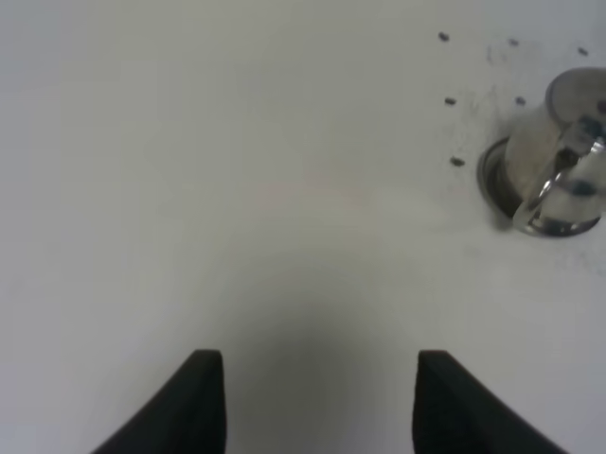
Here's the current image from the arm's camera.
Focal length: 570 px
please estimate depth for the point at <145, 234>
38.4 centimetres

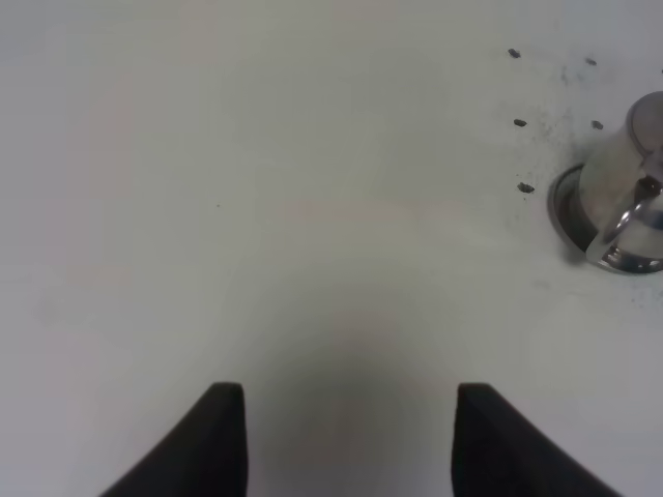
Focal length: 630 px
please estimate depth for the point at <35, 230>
38.5 centimetres

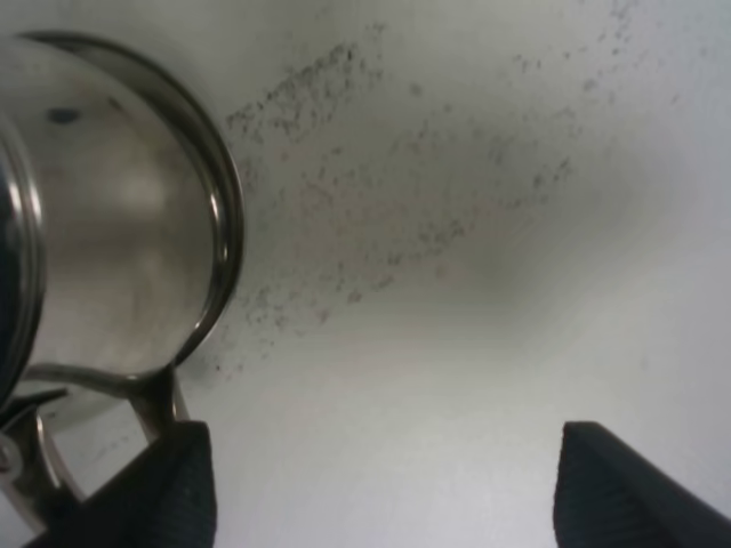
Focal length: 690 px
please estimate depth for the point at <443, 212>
18.0 centimetres

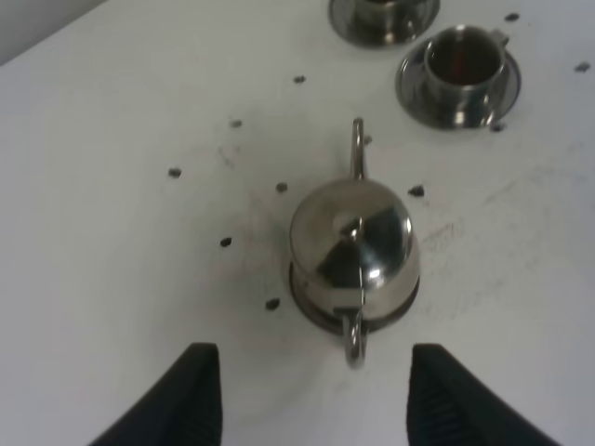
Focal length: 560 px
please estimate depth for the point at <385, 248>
32.4 centimetres

